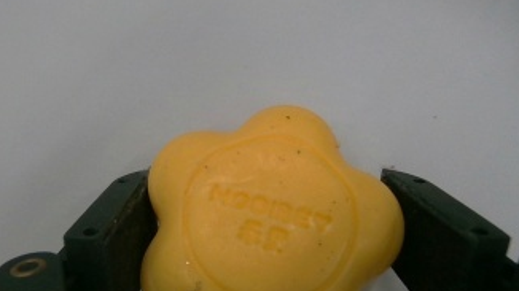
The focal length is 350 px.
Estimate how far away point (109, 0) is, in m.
0.15
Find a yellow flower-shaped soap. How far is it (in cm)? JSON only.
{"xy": [280, 228], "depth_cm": 6.8}
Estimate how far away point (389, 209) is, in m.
0.07
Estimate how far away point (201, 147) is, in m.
0.08
